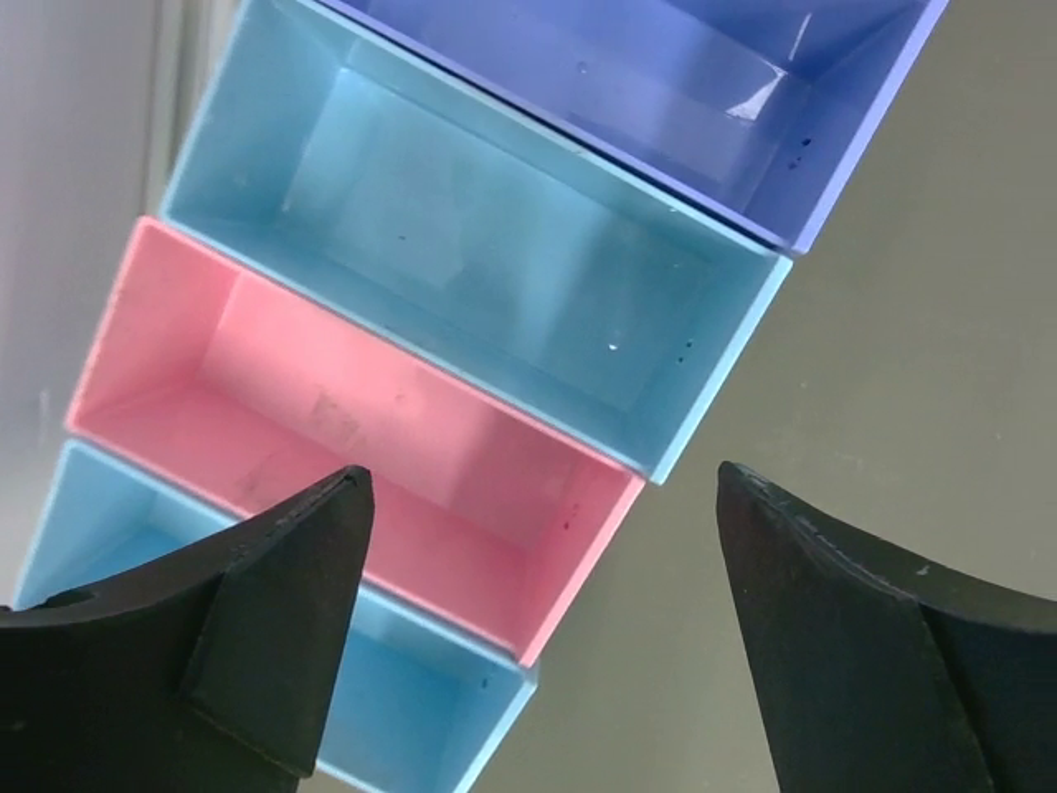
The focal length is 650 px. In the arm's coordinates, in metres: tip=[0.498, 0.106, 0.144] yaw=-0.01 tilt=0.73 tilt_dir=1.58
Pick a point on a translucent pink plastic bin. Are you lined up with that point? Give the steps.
Translucent pink plastic bin: at (225, 384)
Going straight down, the gripper lands at: (546, 439)
Error right in the image ≈ -0.136 m
Error up in the image ≈ 0.010 m
Image right, in the arm's axes = (cos(yaw), sin(yaw)) = (cos(-0.01), sin(-0.01)) = (1.000, -0.010)
Image up, in the arm's axes = (-sin(yaw), cos(yaw)) = (0.010, 1.000)
Move = error right · image right + error up · image up = -0.136 · (1.000, -0.010) + 0.010 · (0.010, 1.000) = (-0.136, 0.011) m
Target = tip + move = (0.498, 0.106) + (-0.136, 0.011) = (0.362, 0.117) m
Distance to move = √((-0.136)² + 0.011²) = 0.136 m
Lined up (within 0.02 m)? 0.136 ≥ 0.02, so no
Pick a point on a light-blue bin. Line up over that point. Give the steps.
Light-blue bin: at (405, 199)
Going straight down, the gripper lands at: (546, 439)
Error right in the image ≈ -0.056 m
Error up in the image ≈ 0.081 m
Image right, in the arm's axes = (cos(yaw), sin(yaw)) = (cos(-0.01), sin(-0.01)) = (1.000, -0.010)
Image up, in the arm's axes = (-sin(yaw), cos(yaw)) = (0.010, 1.000)
Move = error right · image right + error up · image up = -0.056 · (1.000, -0.010) + 0.081 · (0.010, 1.000) = (-0.055, 0.082) m
Target = tip + move = (0.498, 0.106) + (-0.055, 0.082) = (0.443, 0.188) m
Distance to move = √((-0.055)² + 0.082²) = 0.099 m
Lined up already (within 0.02 m)? 0.099 ≥ 0.02, so no
